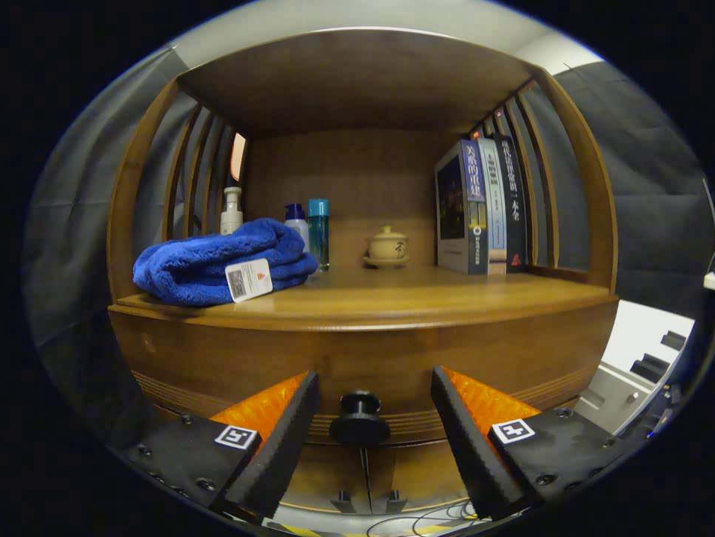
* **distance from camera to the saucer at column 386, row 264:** 46 centimetres
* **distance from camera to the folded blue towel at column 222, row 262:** 20 centimetres
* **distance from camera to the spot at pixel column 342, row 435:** 11 centimetres
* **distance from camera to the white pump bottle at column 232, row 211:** 44 centimetres
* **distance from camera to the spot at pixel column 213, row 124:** 33 centimetres
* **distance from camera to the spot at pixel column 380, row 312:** 17 centimetres
